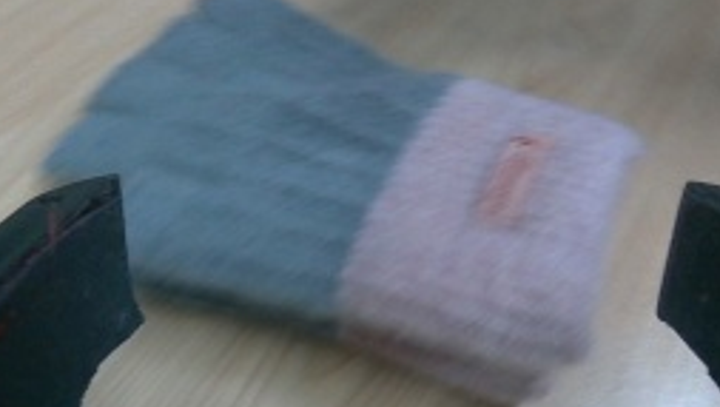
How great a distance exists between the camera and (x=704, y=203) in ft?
0.293

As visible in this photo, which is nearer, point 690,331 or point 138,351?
point 690,331

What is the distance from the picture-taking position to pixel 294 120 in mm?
189

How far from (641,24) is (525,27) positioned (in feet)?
0.159

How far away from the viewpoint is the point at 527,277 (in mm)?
134

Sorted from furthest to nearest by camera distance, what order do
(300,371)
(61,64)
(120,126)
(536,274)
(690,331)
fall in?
(61,64) → (120,126) → (300,371) → (536,274) → (690,331)

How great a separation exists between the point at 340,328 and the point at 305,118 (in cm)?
7.0

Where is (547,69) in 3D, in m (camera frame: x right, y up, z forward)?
(0.069, 0.050, 0.229)

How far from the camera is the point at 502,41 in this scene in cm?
23.9

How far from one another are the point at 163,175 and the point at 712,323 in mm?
142

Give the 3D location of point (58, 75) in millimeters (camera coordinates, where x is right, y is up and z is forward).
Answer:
(-108, 46, 217)

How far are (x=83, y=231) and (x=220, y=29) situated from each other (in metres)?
0.155

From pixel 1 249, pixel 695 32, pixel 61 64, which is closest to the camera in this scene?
pixel 1 249

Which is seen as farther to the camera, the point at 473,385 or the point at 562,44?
the point at 562,44

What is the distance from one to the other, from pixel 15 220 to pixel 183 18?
0.539 ft

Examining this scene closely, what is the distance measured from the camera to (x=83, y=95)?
21.1 centimetres

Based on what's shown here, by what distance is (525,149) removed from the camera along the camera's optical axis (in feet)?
0.500

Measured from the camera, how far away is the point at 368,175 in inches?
6.63

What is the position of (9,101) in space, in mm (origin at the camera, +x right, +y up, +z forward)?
(-121, 35, 208)

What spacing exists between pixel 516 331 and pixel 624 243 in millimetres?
70

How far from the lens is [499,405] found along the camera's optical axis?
0.499ft

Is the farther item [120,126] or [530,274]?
[120,126]

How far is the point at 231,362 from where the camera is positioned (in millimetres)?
155
